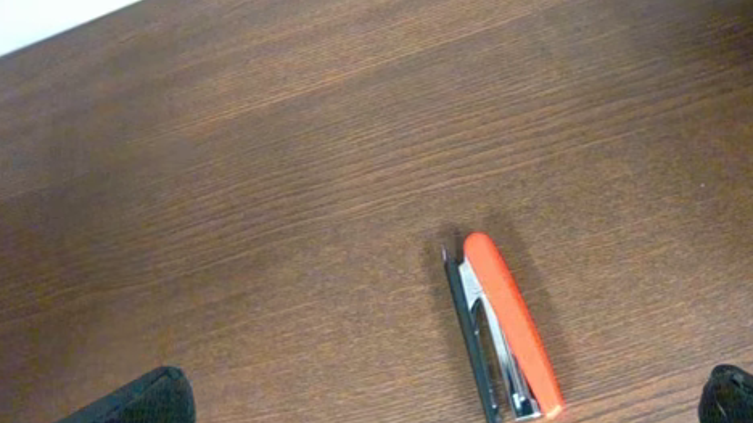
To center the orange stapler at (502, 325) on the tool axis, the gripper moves 0.027 m right and 0.103 m down.
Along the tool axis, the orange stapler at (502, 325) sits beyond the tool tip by 0.147 m.
